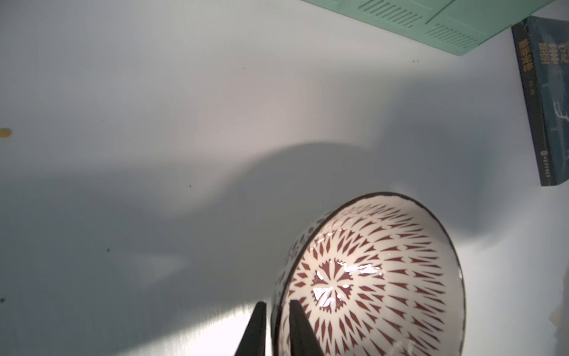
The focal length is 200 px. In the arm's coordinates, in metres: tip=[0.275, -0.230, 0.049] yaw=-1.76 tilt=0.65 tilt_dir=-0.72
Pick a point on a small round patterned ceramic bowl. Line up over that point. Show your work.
Small round patterned ceramic bowl: at (372, 275)
Spot straight below the gripper: (258, 279)
Offset right in the picture: about 0.074 m
Offset up in the picture: about 0.000 m
Picture right, in the arm's axes = (cos(yaw), sin(yaw)) = (cos(-1.76), sin(-1.76)) = (-0.188, -0.982)
Picture up, in the arm's axes = (-sin(yaw), cos(yaw)) = (0.982, -0.188)
Move = offset right * picture right + offset up * picture up = 0.074 * (-0.188, -0.982) + 0.000 * (0.982, -0.188) = (-0.014, -0.073) m
New position = tip + move = (0.275, -0.230) + (-0.014, -0.073) = (0.261, -0.303) m
Distance to move = sqrt((-0.014)^2 + (-0.073)^2) = 0.074 m
Lined up before the move (within 0.02 m)? 0.074 >= 0.02, so no
